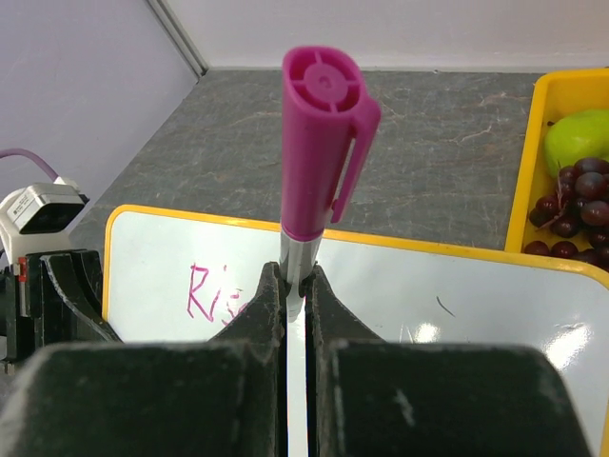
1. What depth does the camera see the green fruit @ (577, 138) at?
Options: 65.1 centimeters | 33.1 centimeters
33.1 centimeters
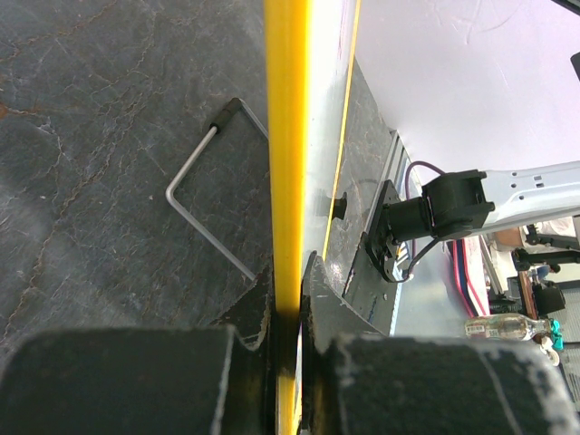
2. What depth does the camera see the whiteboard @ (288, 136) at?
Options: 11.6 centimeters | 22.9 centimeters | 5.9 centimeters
5.9 centimeters
